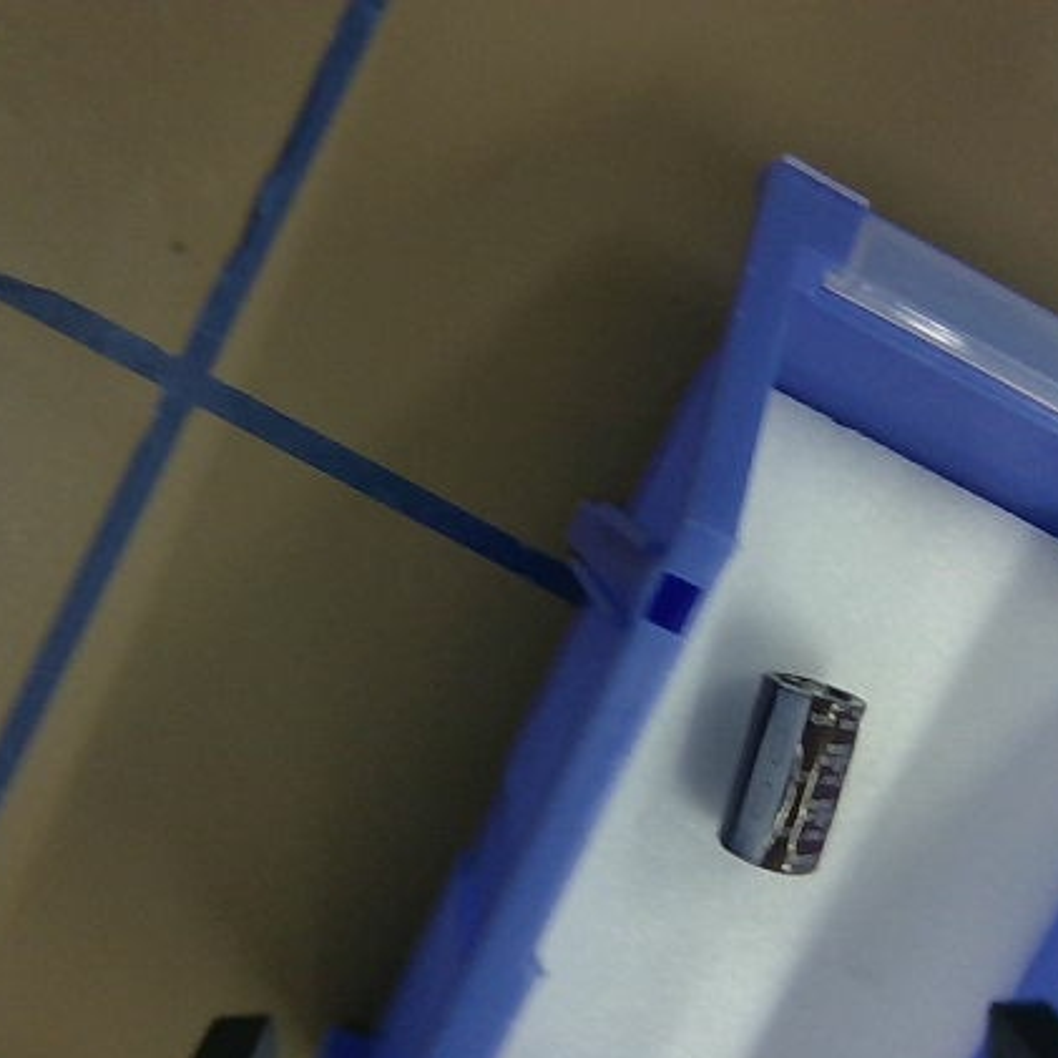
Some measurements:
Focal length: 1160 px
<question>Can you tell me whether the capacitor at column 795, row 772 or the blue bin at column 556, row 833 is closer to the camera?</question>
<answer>the blue bin</answer>
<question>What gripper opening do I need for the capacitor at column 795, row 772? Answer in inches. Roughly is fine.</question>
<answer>1 inch</answer>
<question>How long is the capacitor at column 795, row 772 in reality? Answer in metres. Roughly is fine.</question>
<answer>0.06 metres</answer>
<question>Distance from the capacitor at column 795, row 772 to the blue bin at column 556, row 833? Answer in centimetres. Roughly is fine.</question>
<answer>12 centimetres</answer>
